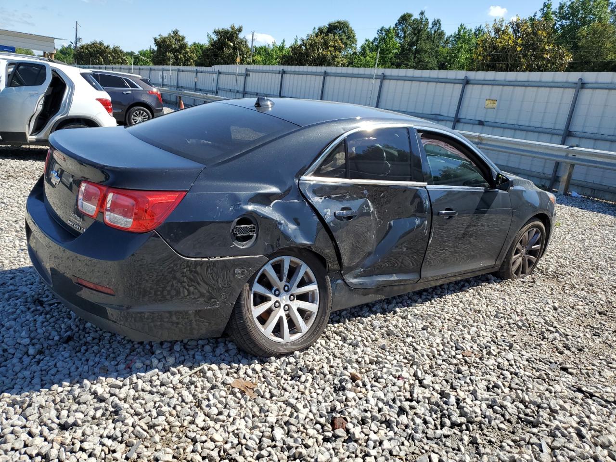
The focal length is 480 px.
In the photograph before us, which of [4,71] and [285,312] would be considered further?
[4,71]

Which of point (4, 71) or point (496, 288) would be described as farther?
point (4, 71)

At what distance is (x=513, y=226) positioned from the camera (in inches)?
185

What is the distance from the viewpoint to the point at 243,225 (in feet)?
9.12

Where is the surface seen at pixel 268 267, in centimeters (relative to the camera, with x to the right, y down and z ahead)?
(-24, 23, 296)

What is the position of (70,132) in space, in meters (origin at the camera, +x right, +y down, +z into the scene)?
(-1.68, -0.69, 3.42)

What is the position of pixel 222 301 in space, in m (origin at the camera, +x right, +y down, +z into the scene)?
(-0.50, 0.41, 2.80)

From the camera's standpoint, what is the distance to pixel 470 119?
1609 cm

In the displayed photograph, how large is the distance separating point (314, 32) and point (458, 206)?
67.8m

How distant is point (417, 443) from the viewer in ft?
8.54

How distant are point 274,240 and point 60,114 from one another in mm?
6860

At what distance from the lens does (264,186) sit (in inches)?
113

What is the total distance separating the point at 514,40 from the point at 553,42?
477 centimetres

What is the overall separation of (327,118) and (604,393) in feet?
8.72

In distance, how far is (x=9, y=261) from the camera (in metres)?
4.27

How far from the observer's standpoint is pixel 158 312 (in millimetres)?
2658

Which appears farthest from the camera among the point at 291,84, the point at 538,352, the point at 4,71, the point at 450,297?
the point at 291,84

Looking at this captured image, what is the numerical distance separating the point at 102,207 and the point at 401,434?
80.1 inches

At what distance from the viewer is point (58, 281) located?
2799mm

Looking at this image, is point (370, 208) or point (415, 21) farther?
point (415, 21)

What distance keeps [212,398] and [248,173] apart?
4.28 feet

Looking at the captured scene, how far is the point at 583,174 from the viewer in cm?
1267

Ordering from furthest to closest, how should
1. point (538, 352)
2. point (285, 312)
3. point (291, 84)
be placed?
point (291, 84) → point (538, 352) → point (285, 312)
